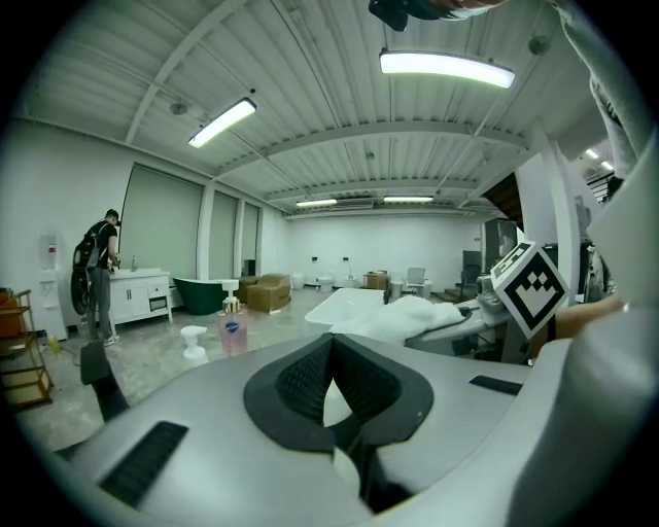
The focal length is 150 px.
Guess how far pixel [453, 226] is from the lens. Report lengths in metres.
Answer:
4.208 metres
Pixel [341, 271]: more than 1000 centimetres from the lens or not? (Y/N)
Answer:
N
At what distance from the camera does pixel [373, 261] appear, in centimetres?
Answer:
504.7 centimetres
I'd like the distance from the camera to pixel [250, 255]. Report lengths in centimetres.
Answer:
444.8 centimetres
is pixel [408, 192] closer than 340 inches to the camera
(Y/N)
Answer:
Y
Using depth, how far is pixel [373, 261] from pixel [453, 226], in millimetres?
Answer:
2900 millimetres
